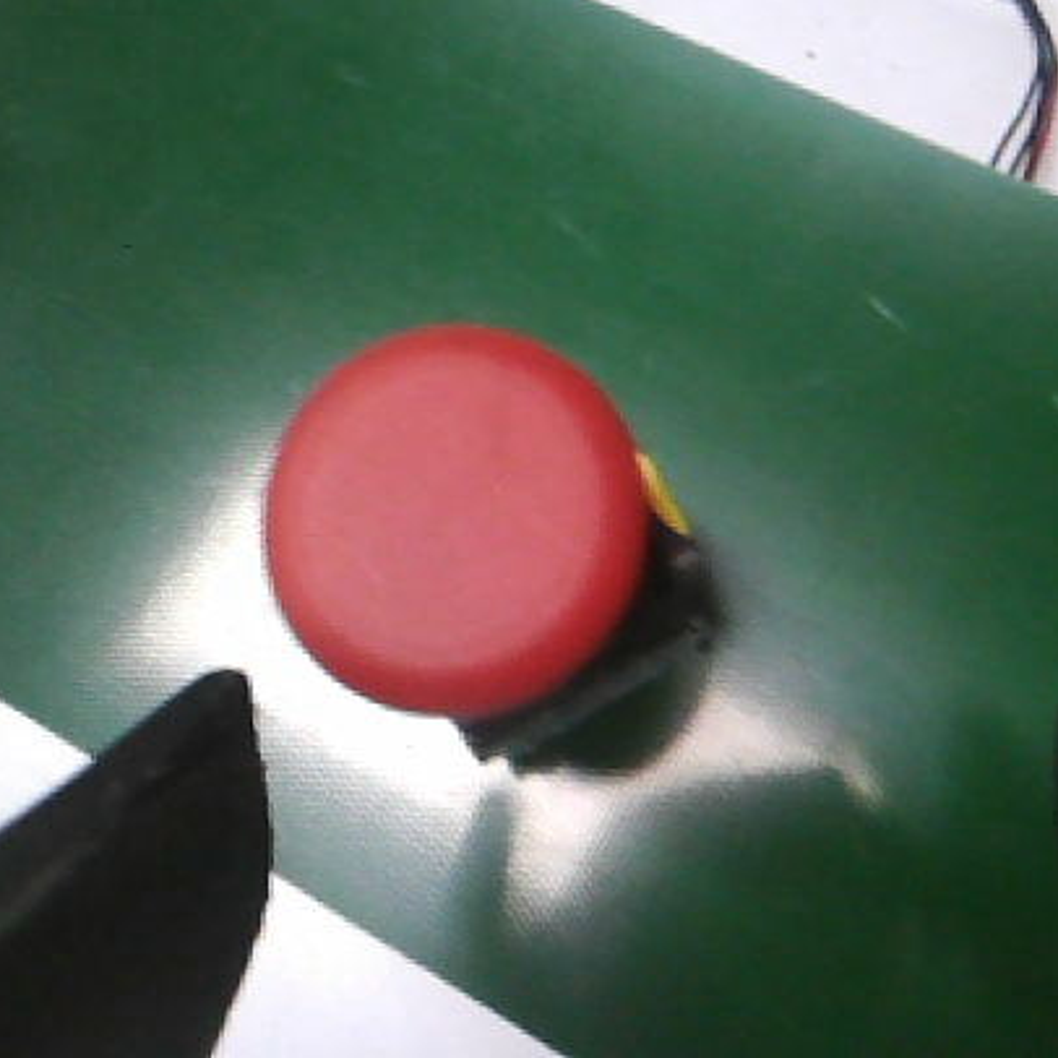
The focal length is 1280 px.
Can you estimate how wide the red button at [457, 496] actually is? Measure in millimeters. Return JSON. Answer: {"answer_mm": 35}
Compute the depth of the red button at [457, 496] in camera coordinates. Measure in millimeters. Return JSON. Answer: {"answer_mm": 114}
